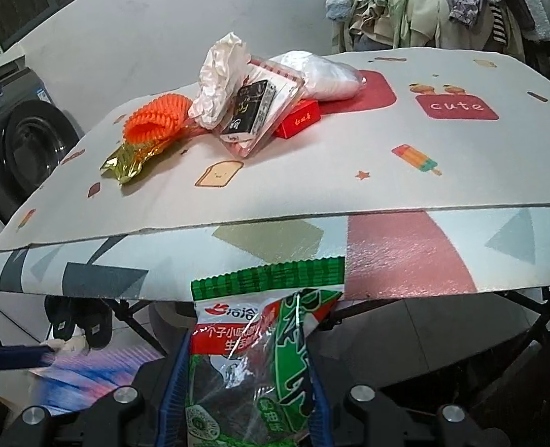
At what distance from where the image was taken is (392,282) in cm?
18.1

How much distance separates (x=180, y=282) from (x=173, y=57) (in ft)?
4.04

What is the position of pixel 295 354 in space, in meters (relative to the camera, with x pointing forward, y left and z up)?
(0.098, -0.007, -0.044)

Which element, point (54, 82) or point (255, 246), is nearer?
point (255, 246)

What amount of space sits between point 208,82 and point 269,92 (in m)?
0.10

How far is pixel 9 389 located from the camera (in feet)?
1.92

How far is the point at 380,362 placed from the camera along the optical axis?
0.60 metres

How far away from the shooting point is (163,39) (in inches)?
42.28

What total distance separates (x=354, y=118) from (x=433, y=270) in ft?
0.69

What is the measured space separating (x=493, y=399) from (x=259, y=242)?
0.63 metres

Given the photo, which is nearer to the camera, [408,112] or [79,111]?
[408,112]

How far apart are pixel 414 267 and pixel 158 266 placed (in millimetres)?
189

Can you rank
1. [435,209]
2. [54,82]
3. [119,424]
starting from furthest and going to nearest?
1. [54,82]
2. [435,209]
3. [119,424]

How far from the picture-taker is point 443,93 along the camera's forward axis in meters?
0.34

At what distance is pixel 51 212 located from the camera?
0.38 m

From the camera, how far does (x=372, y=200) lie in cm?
22.4

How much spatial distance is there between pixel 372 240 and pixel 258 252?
0.08 metres

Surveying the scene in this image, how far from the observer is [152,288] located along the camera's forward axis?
0.23 meters

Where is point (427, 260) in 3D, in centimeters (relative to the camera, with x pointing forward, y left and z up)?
(18.1, -9.7, -2.1)

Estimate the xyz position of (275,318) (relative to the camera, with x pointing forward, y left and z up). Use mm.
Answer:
(109, -1, -34)

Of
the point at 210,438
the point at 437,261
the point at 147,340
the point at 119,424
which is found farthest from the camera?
the point at 147,340

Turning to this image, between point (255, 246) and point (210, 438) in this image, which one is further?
point (255, 246)

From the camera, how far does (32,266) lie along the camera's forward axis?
295 mm
